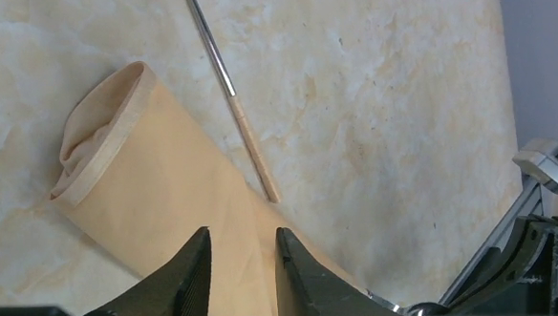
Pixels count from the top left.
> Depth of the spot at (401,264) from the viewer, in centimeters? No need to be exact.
41 centimeters.
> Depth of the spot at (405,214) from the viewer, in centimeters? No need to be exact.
42 centimeters.
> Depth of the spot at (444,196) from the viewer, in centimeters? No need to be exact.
48 centimeters.
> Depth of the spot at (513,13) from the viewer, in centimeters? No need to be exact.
64 centimeters.
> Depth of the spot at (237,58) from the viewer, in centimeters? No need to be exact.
27 centimeters.
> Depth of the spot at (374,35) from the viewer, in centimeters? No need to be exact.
39 centimeters.
